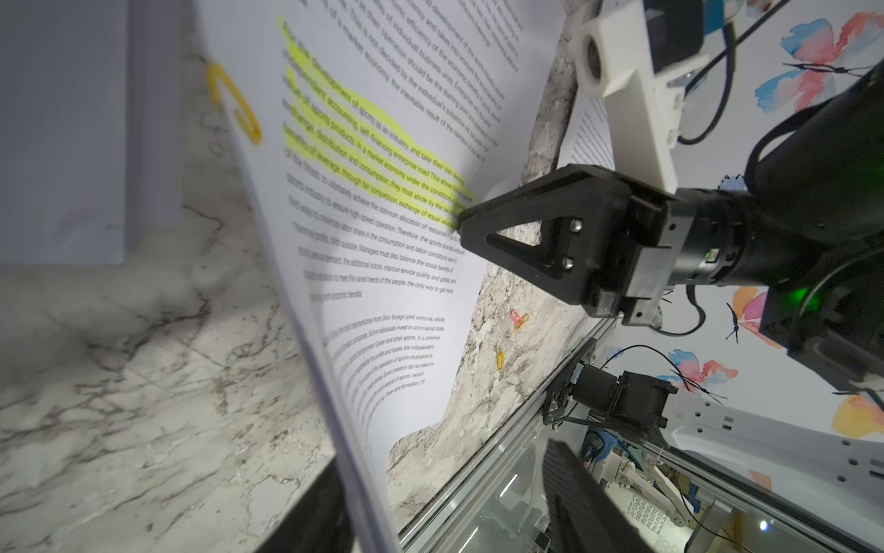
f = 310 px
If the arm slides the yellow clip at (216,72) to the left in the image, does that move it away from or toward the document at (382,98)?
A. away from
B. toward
A

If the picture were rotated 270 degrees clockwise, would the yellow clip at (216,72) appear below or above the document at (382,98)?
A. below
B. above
A

